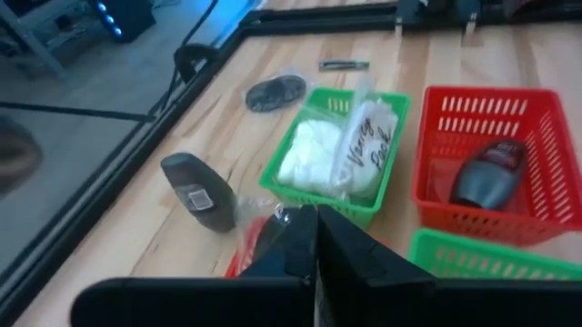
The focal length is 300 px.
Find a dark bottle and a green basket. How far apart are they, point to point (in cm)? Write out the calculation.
Dark bottle: at (205, 192), depth ≈ 26.4 cm
Green basket: at (332, 99), depth ≈ 34.3 cm
Offset in the image plane ≈ 16.0 cm
Depth offset = 34.3 − 26.4 = 7.9 cm
Total distance = √(offset in the image plane² + depth offset²) = √(16.0² + 7.9²) = 17.8 cm
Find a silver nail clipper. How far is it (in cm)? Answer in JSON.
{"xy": [328, 64], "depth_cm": 48.4}
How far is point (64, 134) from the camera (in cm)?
219.8
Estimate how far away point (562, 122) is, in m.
0.246
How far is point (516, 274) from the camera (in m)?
0.200
